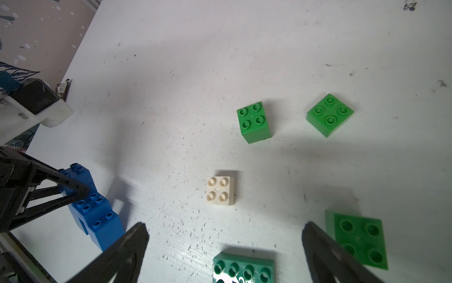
Input: Moving forward 4 centimetres along where it's aimed, does the hand stay short of the white cube? Yes or no?
Output: yes
Input: so is the long dark green brick left of the tool tip or what
Yes or no?
Output: no
Input: If the hand keeps moving straight where it points, how far until the fingertips are level with the long dark green brick in centimetres? Tell me briefly.
Output: Roughly 2.9 centimetres ahead of the tips.
Input: Are the gripper and the white cube aligned to within 2.2 centimetres? Yes or no?
Output: no
